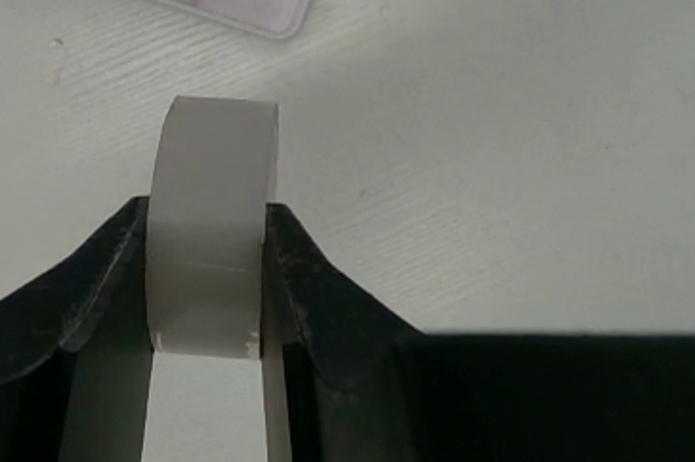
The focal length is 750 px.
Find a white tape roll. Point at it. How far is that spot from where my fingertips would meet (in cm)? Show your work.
Where the fingertips would meet: at (210, 217), depth ≈ 14.9 cm
White tape roll: at (214, 176), depth ≈ 13.4 cm
Forward = object depth − fingertip depth = 13.4 − 14.9 = -1.5 cm
Right of the fingertips ≈ 0.1 cm
Down from the fingertips ≈ -0.9 cm
Straight-line distance = √(forward² + right² + down²) = √((-1.5)² + 0.1² + (-0.9)²) = 1.8 cm
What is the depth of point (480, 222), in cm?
34.7
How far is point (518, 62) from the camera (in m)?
0.339
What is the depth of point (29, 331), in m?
0.082
